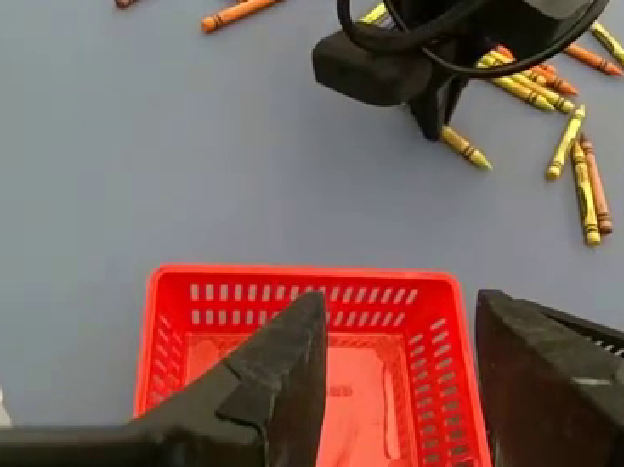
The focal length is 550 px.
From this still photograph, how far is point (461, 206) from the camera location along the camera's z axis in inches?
14.84

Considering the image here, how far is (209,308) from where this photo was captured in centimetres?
28.7

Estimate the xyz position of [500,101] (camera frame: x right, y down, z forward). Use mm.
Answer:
(152, -107, 436)

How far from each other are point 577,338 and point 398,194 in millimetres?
296

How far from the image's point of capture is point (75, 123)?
36.1 centimetres

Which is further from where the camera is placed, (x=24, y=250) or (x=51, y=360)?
(x=24, y=250)

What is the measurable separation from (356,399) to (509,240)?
157mm

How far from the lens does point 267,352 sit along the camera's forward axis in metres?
0.078

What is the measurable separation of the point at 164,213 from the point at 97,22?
168 millimetres

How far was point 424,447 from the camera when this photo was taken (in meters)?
0.283

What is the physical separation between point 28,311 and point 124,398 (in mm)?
70

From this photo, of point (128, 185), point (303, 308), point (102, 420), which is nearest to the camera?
point (303, 308)

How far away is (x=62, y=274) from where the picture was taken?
12.21 inches

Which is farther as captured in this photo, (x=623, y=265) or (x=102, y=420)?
(x=623, y=265)

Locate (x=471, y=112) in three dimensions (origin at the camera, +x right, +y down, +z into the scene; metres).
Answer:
(0.125, -0.094, 0.424)

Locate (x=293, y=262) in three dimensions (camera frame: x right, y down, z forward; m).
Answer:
(-0.011, 0.017, 0.336)

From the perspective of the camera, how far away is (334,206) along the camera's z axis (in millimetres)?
360

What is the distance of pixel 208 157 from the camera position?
1.193 feet

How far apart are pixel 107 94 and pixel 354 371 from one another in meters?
0.242

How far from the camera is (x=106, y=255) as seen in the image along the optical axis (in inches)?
12.59

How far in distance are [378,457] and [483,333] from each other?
0.209 metres

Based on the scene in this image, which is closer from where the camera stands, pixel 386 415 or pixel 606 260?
pixel 386 415

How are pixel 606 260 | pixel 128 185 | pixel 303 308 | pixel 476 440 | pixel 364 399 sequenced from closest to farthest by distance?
pixel 303 308 → pixel 476 440 → pixel 364 399 → pixel 128 185 → pixel 606 260
